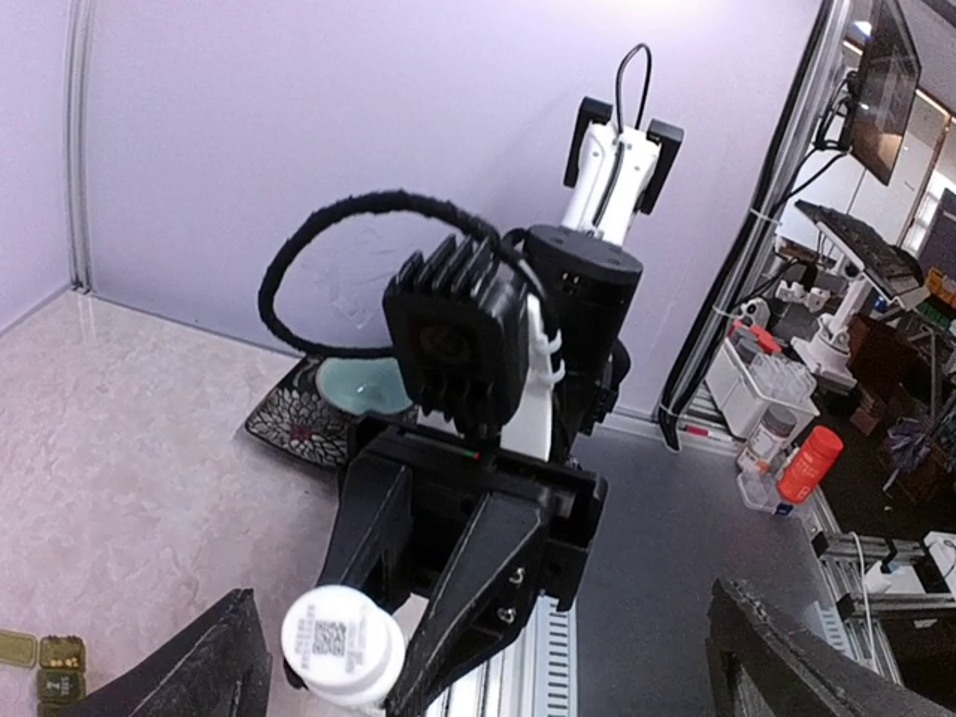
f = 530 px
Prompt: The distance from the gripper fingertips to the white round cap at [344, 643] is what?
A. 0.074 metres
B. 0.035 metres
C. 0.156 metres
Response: B. 0.035 metres

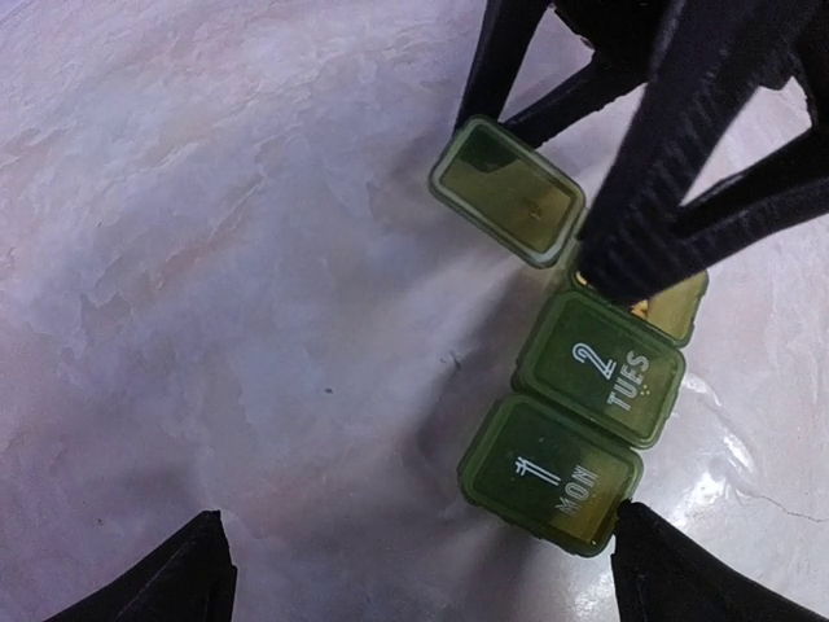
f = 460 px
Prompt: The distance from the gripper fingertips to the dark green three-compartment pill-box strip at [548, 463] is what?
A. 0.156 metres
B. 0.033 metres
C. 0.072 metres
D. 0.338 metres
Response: B. 0.033 metres

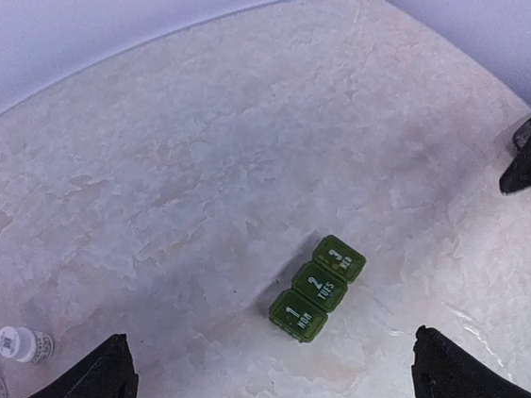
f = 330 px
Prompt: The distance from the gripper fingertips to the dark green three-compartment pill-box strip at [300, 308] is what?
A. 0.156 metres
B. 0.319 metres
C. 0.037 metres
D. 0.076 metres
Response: A. 0.156 metres

